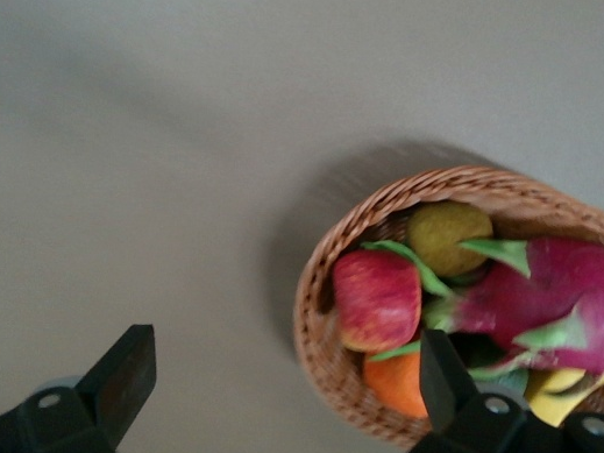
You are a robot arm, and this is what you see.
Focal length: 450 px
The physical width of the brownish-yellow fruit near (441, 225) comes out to 60 millimetres.
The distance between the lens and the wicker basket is 341 millimetres.
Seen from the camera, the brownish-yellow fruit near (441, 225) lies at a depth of 334 millimetres.
